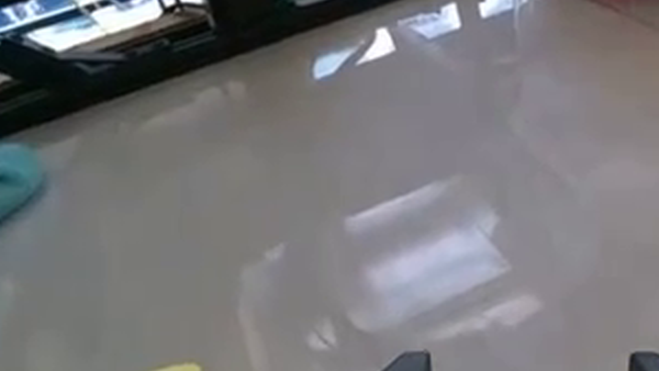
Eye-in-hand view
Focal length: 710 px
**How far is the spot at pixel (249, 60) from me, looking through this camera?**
57.6 centimeters

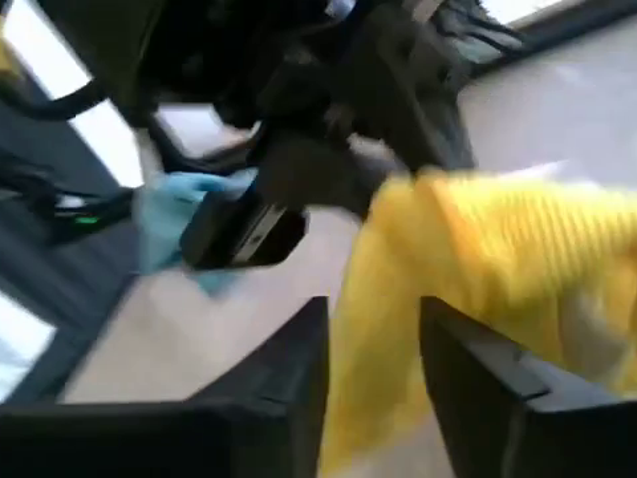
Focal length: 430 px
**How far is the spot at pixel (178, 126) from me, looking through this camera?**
57.1 centimeters

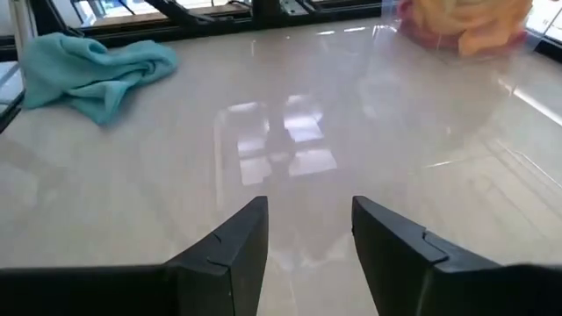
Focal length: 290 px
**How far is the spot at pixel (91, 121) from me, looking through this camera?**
33.8 centimeters

